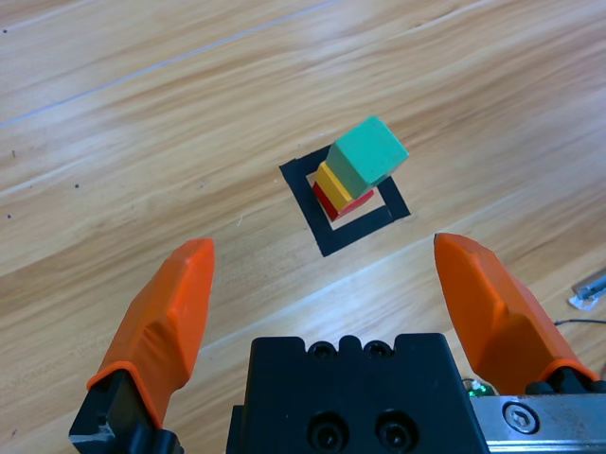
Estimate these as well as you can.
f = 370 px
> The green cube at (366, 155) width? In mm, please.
52mm
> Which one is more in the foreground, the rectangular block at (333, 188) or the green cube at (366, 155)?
the green cube
